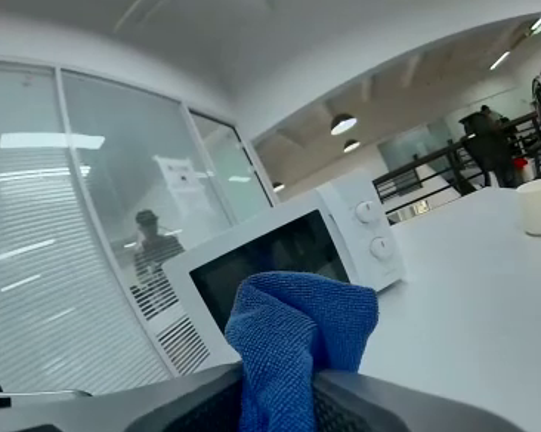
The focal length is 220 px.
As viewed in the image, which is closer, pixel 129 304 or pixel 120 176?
pixel 129 304

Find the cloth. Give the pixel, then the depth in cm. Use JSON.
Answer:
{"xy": [288, 358], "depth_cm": 8.0}

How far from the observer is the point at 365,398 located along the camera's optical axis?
57 millimetres

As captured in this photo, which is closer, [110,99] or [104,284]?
[104,284]

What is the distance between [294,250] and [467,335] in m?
0.295

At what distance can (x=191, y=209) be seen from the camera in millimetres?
1461

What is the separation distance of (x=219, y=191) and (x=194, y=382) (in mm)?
1841

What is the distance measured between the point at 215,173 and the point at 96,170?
3.335 feet

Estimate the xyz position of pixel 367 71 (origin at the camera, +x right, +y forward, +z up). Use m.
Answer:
(1.158, 2.467, 1.795)

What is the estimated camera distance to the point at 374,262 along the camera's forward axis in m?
0.399

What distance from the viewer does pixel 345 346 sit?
0.087m

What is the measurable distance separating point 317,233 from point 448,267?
27.0 centimetres

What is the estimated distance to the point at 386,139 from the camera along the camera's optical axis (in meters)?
3.483

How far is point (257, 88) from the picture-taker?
2795 millimetres

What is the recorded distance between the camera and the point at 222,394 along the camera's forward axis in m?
0.069

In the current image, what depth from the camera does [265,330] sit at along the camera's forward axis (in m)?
0.086

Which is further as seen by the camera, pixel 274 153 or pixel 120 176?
pixel 274 153

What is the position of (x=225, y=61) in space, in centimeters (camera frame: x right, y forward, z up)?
(-60.0, 281.0, 211.5)
